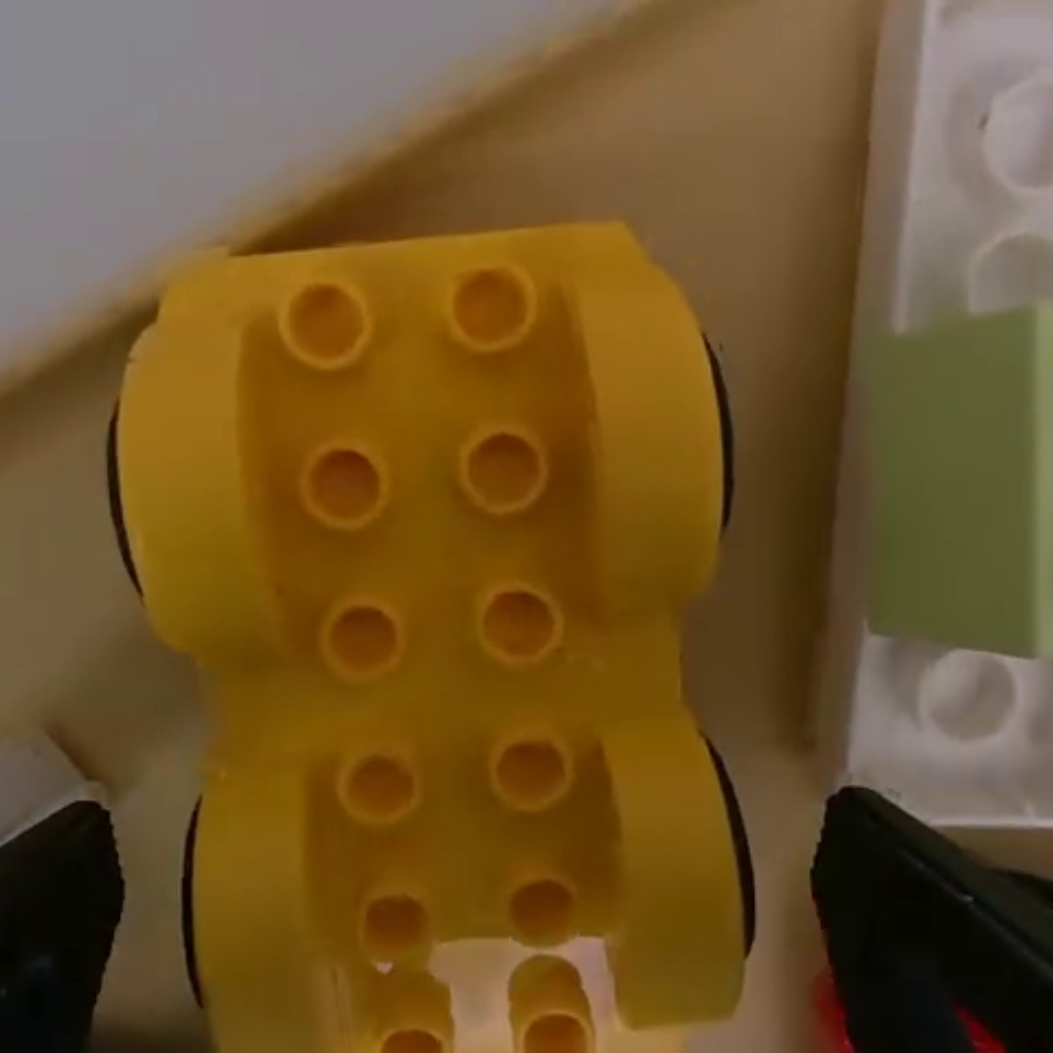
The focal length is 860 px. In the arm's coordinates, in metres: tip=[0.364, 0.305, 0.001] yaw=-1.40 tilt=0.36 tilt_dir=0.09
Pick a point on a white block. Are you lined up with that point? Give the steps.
White block: at (966, 727)
Spot straight below the gripper: (461, 845)
Gap right in the image ≈ 0.067 m
Gap up in the image ≈ 0.007 m
Image right, in the arm's axes = (cos(yaw), sin(yaw)) = (cos(-1.40), sin(-1.40)) = (0.170, -0.985)
Image up, in the arm's axes = (-sin(yaw), cos(yaw)) = (0.985, 0.170)
Move = gap right * image right + gap up * image up = 0.067 * (0.170, -0.985) + 0.007 * (0.985, 0.170) = (0.018, -0.065) m
New position = tip + move = (0.364, 0.305) + (0.018, -0.065) = (0.382, 0.240) m
Distance to move = sqrt(0.018^2 + (-0.065)^2) = 0.067 m
Lined up (within 0.02 m)? 0.067 >= 0.02, so no
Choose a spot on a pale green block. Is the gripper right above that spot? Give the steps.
Pale green block: at (977, 485)
Spot straight below the gripper: (461, 845)
Gap right in the image ≈ 0.053 m
Gap up in the image ≈ 0.040 m
Image right, in the arm's axes = (cos(yaw), sin(yaw)) = (cos(-1.40), sin(-1.40)) = (0.170, -0.985)
Image up, in the arm's axes = (-sin(yaw), cos(yaw)) = (0.985, 0.170)
Move = gap right * image right + gap up * image up = 0.053 * (0.170, -0.985) + 0.040 * (0.985, 0.170) = (0.048, -0.045) m
New position = tip + move = (0.364, 0.305) + (0.048, -0.045) = (0.412, 0.260) m
Distance to move = sqrt(0.048^2 + (-0.045)^2) = 0.066 m
Lined up (within 0.02 m)? 0.066 >= 0.02, so no
